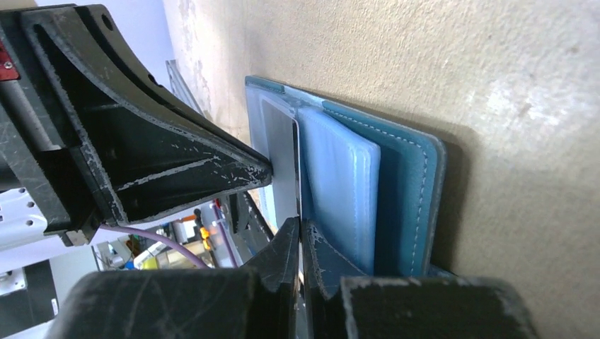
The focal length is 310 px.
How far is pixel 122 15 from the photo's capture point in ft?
1.641

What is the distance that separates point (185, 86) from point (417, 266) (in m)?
0.486

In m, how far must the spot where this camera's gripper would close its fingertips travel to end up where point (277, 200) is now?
0.044

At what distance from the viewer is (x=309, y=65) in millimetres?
129

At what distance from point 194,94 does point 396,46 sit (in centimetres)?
40.8

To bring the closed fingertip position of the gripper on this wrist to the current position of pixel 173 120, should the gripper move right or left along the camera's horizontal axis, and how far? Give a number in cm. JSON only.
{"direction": "left", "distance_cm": 6.2}

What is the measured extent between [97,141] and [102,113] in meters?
0.013

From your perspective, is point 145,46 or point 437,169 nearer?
point 437,169

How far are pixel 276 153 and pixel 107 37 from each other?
0.315 feet

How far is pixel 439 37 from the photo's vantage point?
72 mm

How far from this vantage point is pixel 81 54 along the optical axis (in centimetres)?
11.8

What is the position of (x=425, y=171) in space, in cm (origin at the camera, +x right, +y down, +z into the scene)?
(3.1, -0.1, 7.9)

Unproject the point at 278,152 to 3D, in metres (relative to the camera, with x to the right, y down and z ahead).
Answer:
(-0.014, -0.011, 0.162)

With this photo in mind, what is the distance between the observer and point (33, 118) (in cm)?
11.7

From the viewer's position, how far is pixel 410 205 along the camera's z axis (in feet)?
0.286

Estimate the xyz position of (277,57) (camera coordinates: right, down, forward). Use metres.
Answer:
(-0.014, -0.059, 0.156)

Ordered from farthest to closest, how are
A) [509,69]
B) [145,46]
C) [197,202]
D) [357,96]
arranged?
[145,46] → [197,202] → [357,96] → [509,69]

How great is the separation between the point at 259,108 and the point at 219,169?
0.043 m

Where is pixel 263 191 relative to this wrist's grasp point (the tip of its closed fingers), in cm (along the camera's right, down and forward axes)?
(-2.8, -1.4, 7.1)

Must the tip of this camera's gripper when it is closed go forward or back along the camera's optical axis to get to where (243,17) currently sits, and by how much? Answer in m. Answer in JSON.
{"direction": "forward", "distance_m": 0.037}

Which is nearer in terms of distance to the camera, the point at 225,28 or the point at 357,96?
the point at 357,96

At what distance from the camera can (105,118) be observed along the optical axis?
0.138 metres

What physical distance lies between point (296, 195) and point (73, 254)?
1211 millimetres

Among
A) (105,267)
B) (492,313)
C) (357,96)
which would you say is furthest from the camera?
(105,267)

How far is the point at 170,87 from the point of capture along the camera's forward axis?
608mm

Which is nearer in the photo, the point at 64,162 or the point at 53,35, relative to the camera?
the point at 53,35

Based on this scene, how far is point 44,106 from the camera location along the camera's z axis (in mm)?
115
